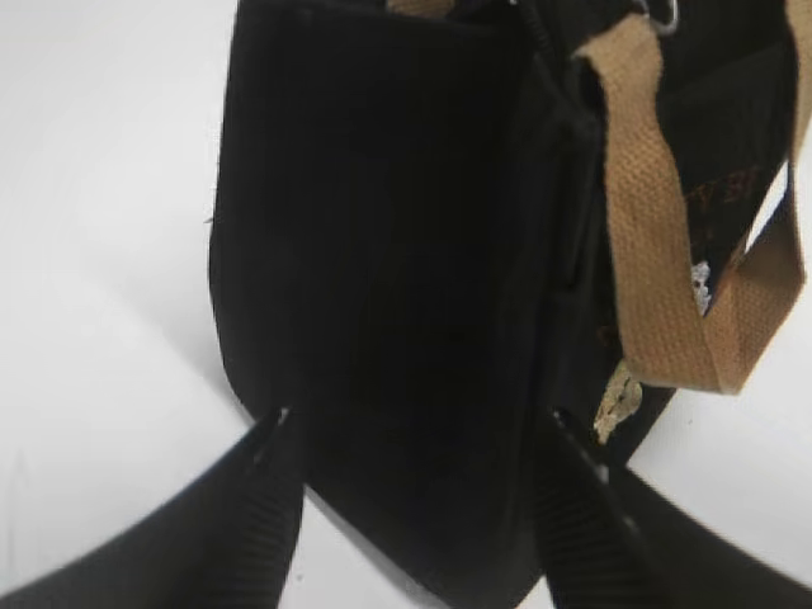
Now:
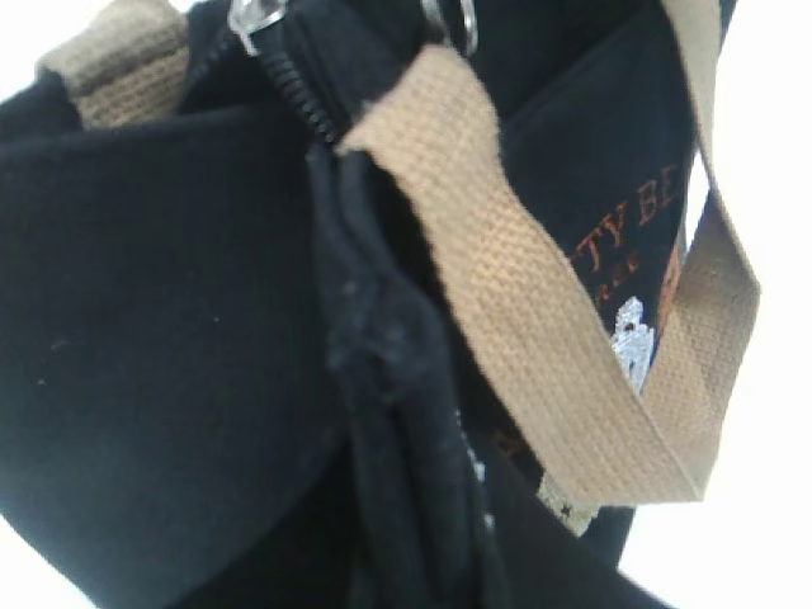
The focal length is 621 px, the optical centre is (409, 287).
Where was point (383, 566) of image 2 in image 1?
on the gripper
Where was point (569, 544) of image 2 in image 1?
on the gripper
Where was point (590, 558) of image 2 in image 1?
on the gripper
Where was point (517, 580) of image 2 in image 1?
on the gripper
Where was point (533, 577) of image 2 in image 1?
on the gripper
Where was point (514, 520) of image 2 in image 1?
on the gripper
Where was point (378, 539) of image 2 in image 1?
on the gripper
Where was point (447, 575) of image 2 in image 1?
on the gripper
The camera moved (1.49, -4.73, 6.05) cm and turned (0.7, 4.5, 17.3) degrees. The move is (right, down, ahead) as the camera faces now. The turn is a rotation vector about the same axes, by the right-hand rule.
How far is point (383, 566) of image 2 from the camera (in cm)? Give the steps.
In image 1: it moves with the camera, so can't triangulate
Depth by eye ≈ 6.9 cm
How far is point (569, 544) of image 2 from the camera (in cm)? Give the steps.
In image 1: it moves with the camera, so can't triangulate
Depth by eye ≈ 7.5 cm
